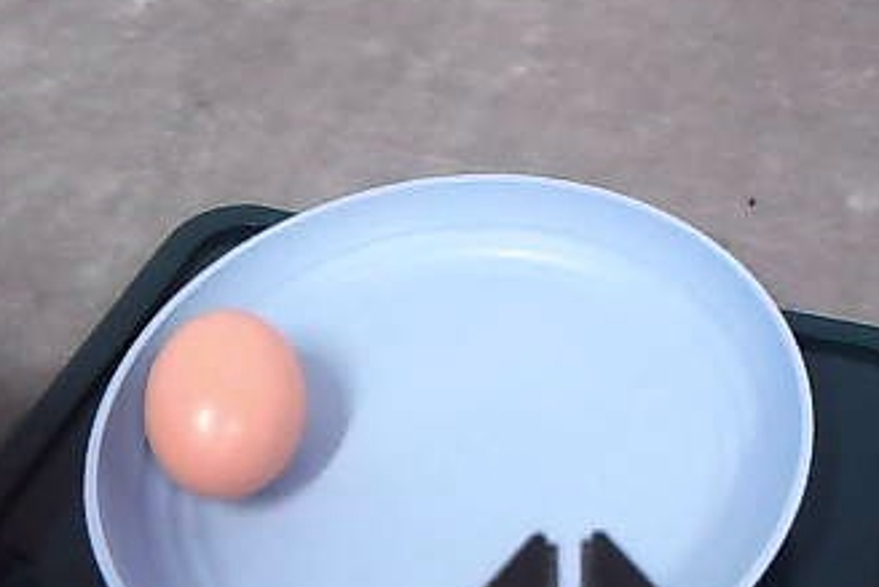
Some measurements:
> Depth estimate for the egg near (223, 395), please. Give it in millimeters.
323 millimeters
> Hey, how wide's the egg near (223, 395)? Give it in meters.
0.041 meters
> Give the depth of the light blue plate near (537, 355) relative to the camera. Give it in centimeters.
37.7 centimeters
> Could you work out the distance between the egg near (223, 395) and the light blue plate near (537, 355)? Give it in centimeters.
9.9 centimeters
